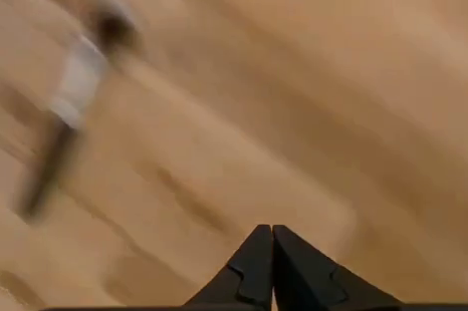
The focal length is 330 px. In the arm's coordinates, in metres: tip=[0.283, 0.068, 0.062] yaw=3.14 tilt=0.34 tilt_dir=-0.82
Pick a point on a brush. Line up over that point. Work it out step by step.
Brush: at (63, 119)
Spot straight below the gripper: (296, 201)
Gap right in the picture ≈ -0.140 m
Gap up in the picture ≈ 0.046 m
Picture right, in the arm's axes = (cos(yaw), sin(yaw)) = (cos(3.14), sin(3.14)) = (-1.000, 0.002)
Picture up, in the arm's axes = (-sin(yaw), cos(yaw)) = (-0.002, -1.000)
Move = gap right × picture right + gap up × picture up = -0.140 × (-1.000, 0.002) + 0.046 × (-0.002, -1.000) = (0.140, -0.046) m
Goal = tip + move = (0.283, 0.068) + (0.140, -0.046) = (0.423, 0.022) m
Distance to move = √(0.140² + (-0.046)²) = 0.147 m
Lined up before moving (within 0.02 m)? 0.147 ≥ 0.02, so no
